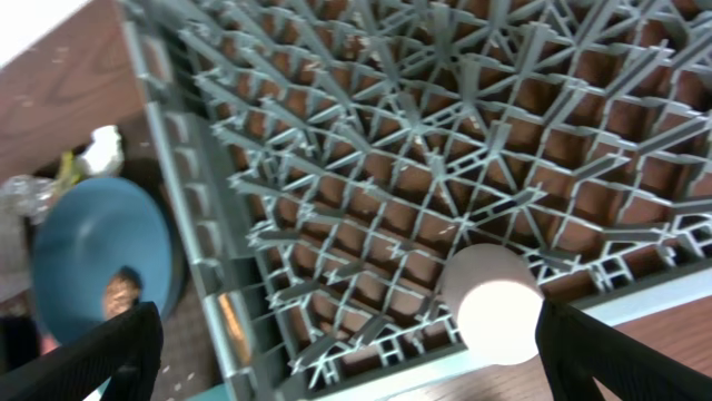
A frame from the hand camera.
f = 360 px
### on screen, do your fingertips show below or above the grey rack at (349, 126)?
Below

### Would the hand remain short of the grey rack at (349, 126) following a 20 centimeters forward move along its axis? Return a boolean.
True

